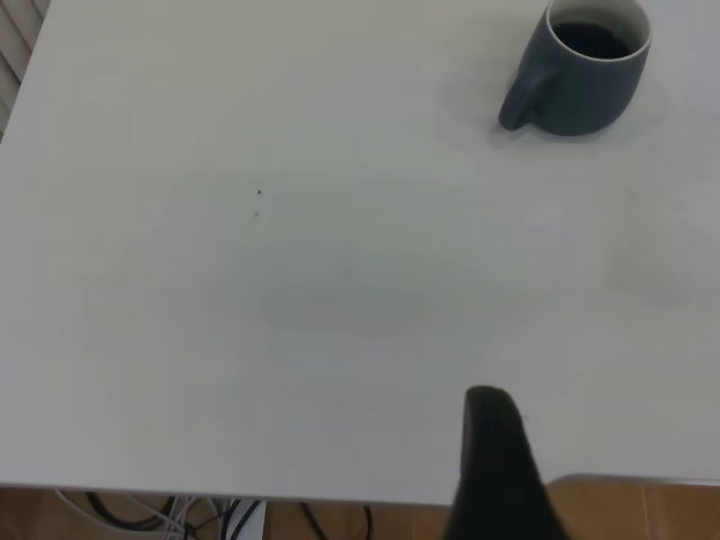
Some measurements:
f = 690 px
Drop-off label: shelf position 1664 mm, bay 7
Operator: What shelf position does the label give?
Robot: 1664 mm
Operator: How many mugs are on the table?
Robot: One
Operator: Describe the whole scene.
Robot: A mostly bare white table holds a dark grey mug with a dark inside, near the top right. A blurry black gripper finger reaches in from the bottom edge. Below the table's edge, black and light-coloured cables lie on a brown floor.
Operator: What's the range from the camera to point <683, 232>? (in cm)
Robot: 54.1
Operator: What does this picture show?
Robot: It shows a white table with a dark grey mug on it, seen from above with a black gripper finger in view.
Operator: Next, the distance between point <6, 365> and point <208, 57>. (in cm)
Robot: 30.6
